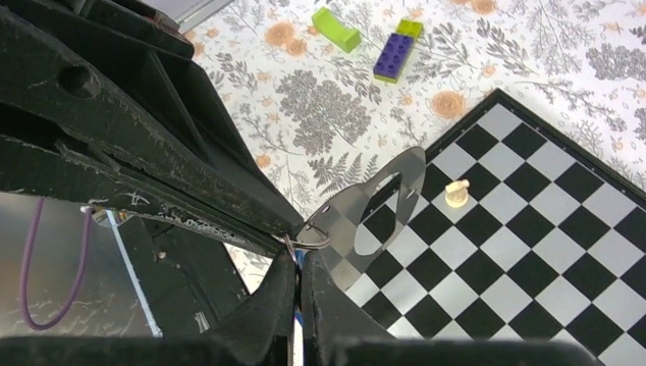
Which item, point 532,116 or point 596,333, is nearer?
point 596,333

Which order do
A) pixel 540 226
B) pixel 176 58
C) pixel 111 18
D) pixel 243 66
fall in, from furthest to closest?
pixel 243 66, pixel 540 226, pixel 176 58, pixel 111 18

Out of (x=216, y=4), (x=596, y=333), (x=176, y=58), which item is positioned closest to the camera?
(x=176, y=58)

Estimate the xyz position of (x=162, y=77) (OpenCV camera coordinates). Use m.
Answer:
(-0.054, -0.035, 0.147)

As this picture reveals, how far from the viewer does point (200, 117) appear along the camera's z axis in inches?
6.61

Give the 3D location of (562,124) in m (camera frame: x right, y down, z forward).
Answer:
(0.277, -0.067, 0.524)

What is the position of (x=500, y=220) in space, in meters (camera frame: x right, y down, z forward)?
(0.188, 0.040, 0.475)

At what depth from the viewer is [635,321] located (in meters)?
0.412

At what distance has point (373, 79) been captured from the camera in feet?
1.989

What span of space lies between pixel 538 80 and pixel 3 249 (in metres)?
0.783

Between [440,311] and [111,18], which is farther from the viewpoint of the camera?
[440,311]

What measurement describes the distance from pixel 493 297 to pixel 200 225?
38.8cm

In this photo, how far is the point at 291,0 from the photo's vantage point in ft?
2.294

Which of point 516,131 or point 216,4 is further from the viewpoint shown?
point 216,4

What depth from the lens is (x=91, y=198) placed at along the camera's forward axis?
0.125 metres

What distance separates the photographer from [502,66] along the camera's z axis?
57.1 centimetres

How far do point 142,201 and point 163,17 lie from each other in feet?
0.243

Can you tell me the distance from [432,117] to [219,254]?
0.319m

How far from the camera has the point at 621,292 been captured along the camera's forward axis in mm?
424

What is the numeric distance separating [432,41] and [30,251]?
0.641 meters

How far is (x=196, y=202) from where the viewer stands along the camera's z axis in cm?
13.4

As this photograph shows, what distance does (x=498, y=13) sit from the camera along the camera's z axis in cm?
60.4

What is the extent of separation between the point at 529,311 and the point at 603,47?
340 mm
